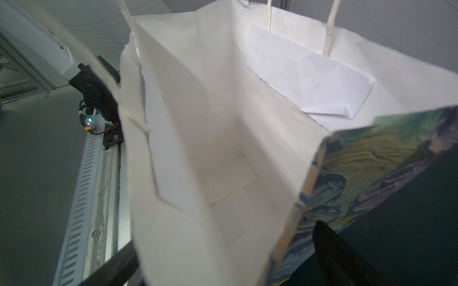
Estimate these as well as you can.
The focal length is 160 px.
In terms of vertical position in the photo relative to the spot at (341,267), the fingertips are further up.
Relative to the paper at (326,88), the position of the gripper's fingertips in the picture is lower.
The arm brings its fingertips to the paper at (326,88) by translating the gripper 7.2 centimeters to the right, 6.4 centimeters up and 6.9 centimeters forward.
